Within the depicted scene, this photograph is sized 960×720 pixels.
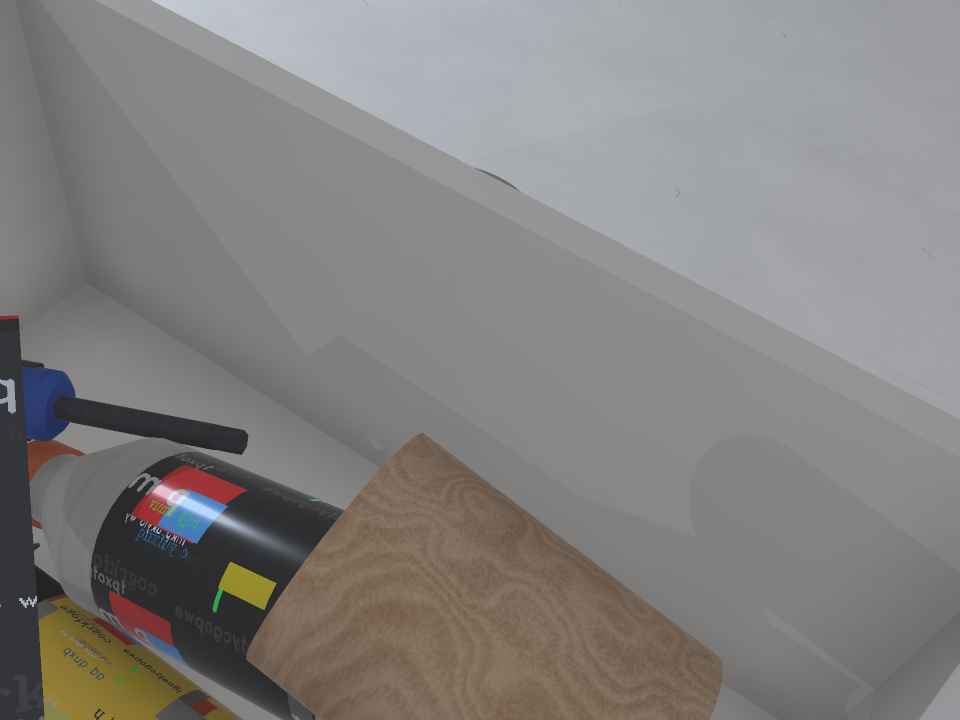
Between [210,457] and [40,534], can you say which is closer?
[210,457]

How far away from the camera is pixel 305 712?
26.6 centimetres

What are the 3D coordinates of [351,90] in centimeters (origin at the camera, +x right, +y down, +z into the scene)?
(-7.7, -16.1, 60.5)

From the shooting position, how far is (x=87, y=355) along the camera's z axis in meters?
0.454

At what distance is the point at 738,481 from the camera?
0.314 meters

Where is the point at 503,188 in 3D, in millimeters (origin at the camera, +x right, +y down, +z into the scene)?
(7, -52, 306)

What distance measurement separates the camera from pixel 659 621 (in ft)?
0.709

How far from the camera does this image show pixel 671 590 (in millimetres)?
372

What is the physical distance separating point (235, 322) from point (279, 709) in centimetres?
19.4

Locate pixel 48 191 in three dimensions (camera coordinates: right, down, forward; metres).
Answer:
(-0.183, -0.071, 0.430)

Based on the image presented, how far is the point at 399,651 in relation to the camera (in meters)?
0.196

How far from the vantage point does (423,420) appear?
1.288 feet

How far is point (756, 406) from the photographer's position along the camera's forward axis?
0.951 feet

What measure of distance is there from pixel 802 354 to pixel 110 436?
28.9cm

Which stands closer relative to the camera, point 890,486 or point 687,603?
point 890,486

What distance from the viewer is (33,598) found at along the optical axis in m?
0.230

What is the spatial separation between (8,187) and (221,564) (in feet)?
0.704

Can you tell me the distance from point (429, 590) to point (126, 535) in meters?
0.139

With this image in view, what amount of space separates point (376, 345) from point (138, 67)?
0.128 metres

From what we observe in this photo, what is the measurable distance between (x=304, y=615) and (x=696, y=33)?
0.591 meters

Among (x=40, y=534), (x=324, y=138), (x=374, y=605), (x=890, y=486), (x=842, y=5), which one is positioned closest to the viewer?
(x=374, y=605)

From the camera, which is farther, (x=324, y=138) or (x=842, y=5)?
(x=842, y=5)

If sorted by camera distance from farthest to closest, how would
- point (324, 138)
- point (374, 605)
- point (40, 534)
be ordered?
point (40, 534)
point (324, 138)
point (374, 605)
